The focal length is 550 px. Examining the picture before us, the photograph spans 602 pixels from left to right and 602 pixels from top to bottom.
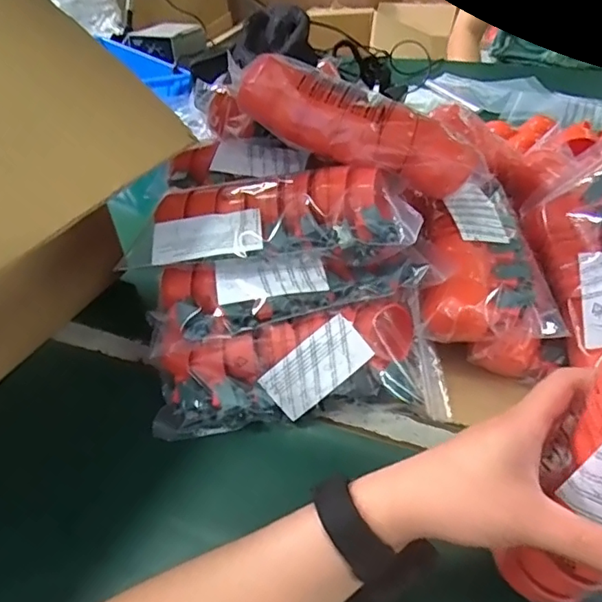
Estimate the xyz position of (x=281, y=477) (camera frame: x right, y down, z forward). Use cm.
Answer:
(-1.7, 15.7, 48.7)

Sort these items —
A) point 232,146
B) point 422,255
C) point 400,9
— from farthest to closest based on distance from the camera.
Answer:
1. point 400,9
2. point 232,146
3. point 422,255

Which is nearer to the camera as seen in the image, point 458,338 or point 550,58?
point 458,338

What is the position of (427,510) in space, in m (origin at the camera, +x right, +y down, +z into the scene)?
(0.071, 0.117, 0.306)

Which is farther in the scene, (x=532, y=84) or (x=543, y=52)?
(x=543, y=52)

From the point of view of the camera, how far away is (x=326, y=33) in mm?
971

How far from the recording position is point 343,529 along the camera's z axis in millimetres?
335

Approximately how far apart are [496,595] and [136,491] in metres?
0.315

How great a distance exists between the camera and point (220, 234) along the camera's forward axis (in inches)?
19.57

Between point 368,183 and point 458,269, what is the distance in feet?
0.387

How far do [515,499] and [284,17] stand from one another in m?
0.861

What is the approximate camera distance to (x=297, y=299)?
491mm

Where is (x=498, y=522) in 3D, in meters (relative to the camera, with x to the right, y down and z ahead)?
(0.106, 0.119, 0.293)

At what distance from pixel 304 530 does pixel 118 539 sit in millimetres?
239

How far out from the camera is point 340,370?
0.494 m

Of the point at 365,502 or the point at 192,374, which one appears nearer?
the point at 365,502

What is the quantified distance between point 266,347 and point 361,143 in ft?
0.678

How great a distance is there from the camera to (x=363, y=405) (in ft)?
1.710

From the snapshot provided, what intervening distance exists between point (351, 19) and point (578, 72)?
2.223 feet

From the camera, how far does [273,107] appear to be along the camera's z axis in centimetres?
51.9

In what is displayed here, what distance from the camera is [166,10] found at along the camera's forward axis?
1285 mm

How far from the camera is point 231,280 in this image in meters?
0.501

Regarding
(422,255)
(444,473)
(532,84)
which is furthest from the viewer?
(532,84)
